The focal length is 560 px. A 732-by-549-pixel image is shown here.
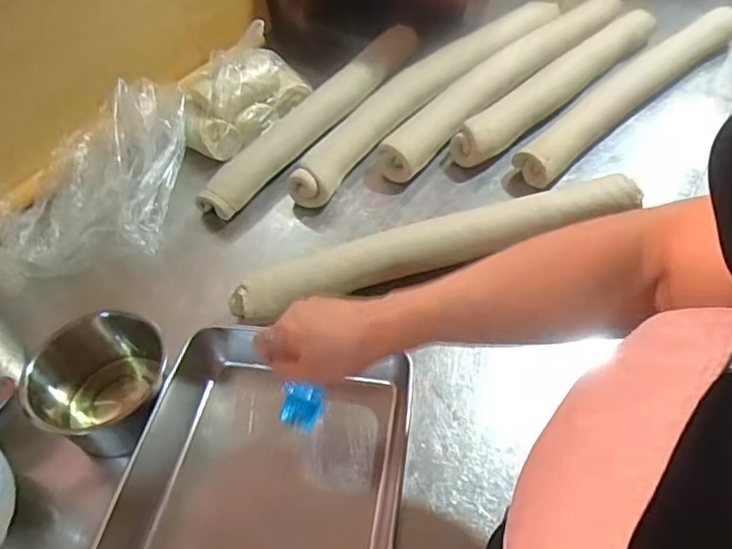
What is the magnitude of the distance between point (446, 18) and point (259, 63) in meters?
0.639

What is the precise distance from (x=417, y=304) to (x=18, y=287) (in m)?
0.520

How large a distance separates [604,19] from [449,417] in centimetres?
87.1

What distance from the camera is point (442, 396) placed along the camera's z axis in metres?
0.586

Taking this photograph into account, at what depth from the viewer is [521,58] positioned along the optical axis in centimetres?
101.5

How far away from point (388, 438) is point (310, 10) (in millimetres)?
809

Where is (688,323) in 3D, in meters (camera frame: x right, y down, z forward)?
(0.117, 0.018, 0.205)

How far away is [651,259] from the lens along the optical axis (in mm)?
350

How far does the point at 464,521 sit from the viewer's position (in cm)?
51.1

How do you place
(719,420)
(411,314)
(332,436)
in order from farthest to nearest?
(332,436), (411,314), (719,420)

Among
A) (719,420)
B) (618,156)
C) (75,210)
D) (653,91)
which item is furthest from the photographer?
(653,91)

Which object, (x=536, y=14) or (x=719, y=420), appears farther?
(x=536, y=14)

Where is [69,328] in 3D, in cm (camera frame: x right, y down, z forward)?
(-27.6, 5.1, 52.5)

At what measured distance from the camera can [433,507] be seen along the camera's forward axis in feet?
1.701

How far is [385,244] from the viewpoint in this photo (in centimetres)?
66.6

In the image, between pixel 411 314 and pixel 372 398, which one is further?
pixel 372 398

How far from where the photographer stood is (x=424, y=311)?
1.386 ft

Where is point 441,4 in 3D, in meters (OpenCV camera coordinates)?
(0.166, -0.588, 1.231)

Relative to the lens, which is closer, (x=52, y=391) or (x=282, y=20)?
(x=52, y=391)

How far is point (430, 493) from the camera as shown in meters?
0.524

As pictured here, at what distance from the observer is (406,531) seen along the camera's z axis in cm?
50.8

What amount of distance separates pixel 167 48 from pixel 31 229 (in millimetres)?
370

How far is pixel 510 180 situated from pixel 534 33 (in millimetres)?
353
